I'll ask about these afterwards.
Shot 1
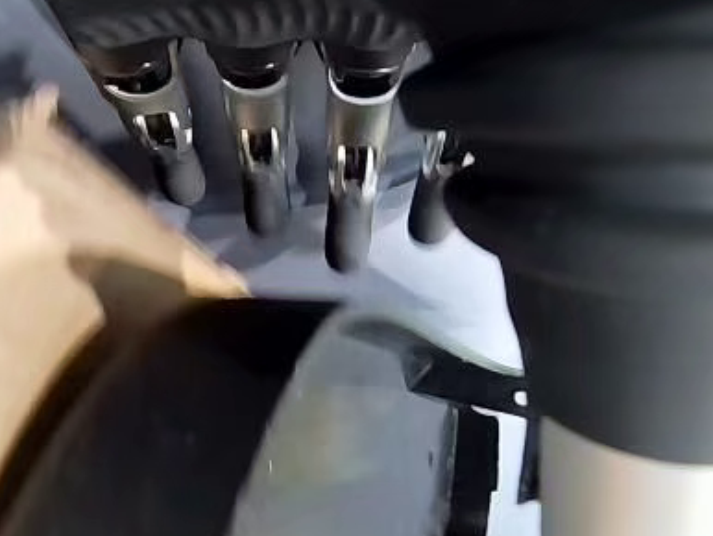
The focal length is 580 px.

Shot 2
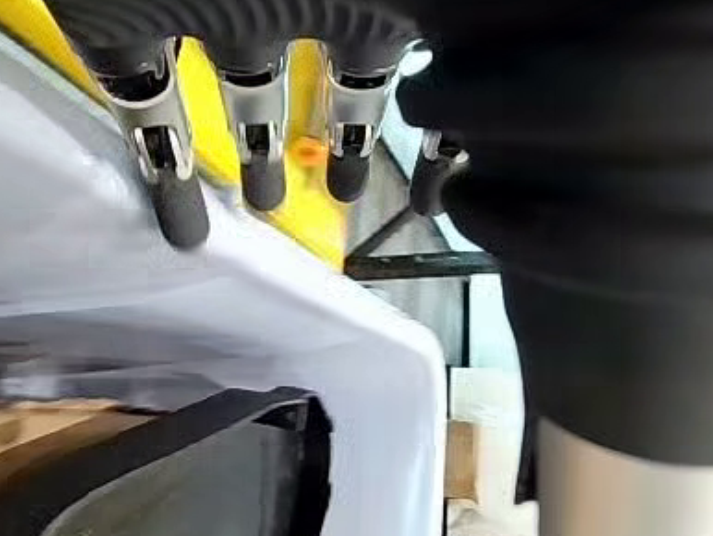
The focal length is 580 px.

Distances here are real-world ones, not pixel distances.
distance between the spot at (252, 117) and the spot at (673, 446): 11.0 cm.
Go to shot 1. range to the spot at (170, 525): 9.5 cm.
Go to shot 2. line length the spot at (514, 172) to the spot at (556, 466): 4.1 cm.
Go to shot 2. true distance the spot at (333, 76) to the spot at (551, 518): 10.0 cm.
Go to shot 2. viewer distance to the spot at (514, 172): 6.9 cm.
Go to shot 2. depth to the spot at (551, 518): 8.5 cm.
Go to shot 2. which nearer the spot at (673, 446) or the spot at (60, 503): The spot at (673, 446).
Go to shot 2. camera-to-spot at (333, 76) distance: 13.6 cm.
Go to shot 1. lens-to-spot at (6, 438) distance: 10.9 cm.
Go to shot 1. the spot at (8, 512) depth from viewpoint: 10.7 cm.
